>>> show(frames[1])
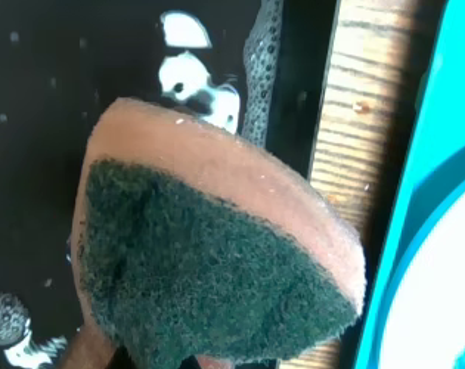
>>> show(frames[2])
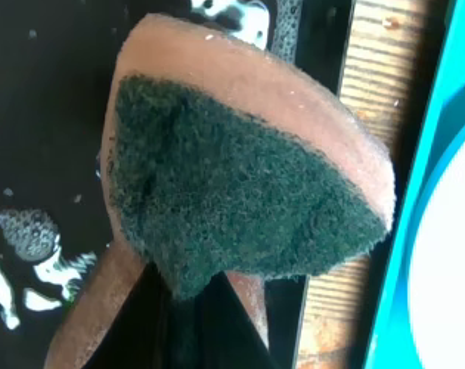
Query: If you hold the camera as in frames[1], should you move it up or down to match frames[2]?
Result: Down
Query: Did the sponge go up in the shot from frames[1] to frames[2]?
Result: Yes
